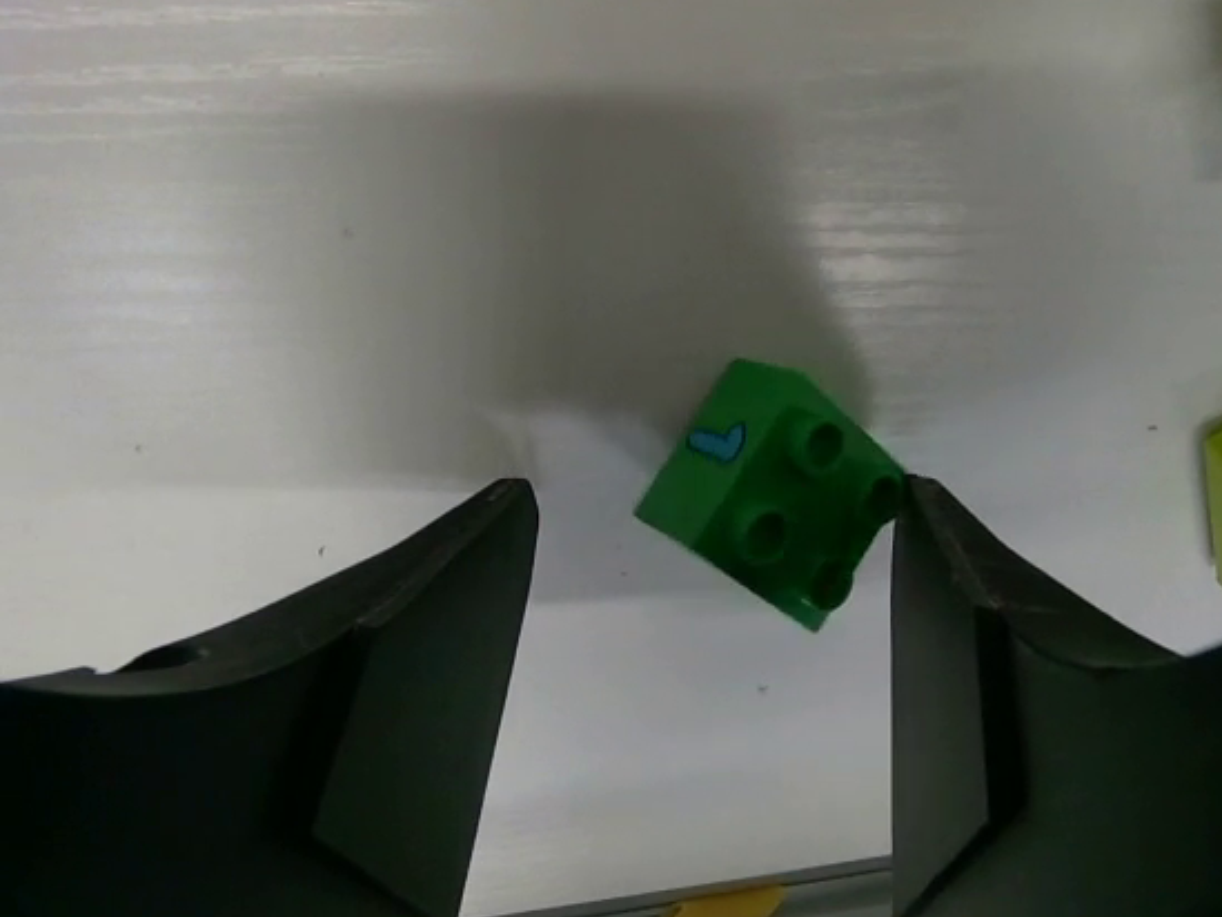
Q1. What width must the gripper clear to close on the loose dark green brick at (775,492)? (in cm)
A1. 3.6cm.

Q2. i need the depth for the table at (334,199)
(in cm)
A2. 12.1cm.

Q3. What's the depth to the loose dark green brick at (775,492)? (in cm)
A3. 13.6cm.

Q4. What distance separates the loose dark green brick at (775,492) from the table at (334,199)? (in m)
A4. 0.077m.

